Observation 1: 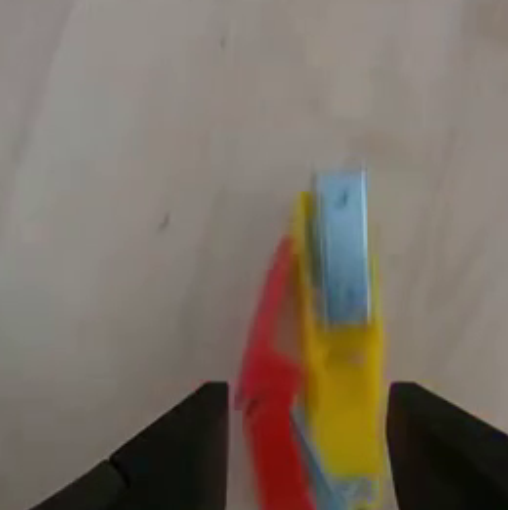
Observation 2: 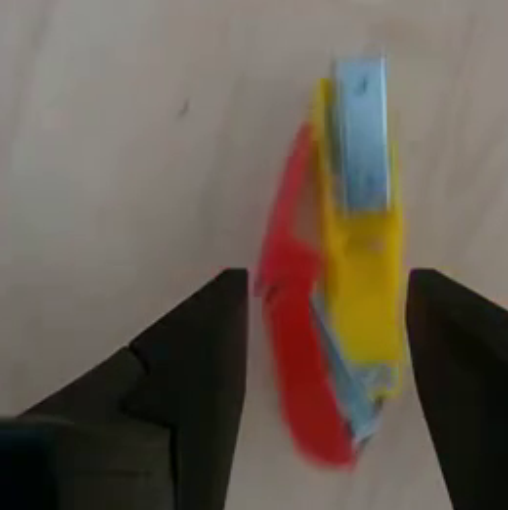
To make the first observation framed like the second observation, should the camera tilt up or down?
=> down
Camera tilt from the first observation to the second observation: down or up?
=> down
